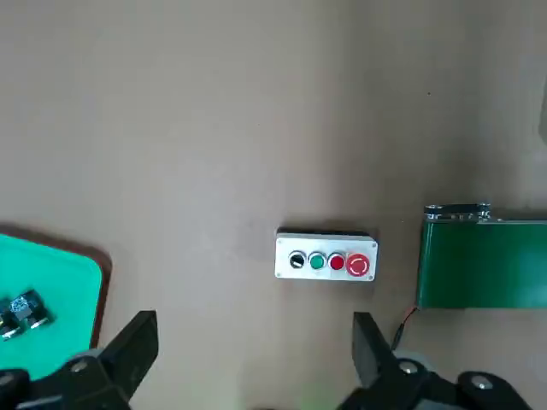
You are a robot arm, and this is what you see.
[request] Say which is more distant from the camera: the spot at pixel [191, 343] or the control box at pixel [326, 256].
[reply] the spot at pixel [191, 343]
[request] Judging from the image, how far is the control box at pixel [326, 256] from the spot at pixel [16, 52]? Answer in cm.
[reply] 63.6 centimeters
[request] Which of the spot at pixel [503, 340] and the spot at pixel [368, 29] is the camera farther from?
[reply] the spot at pixel [503, 340]
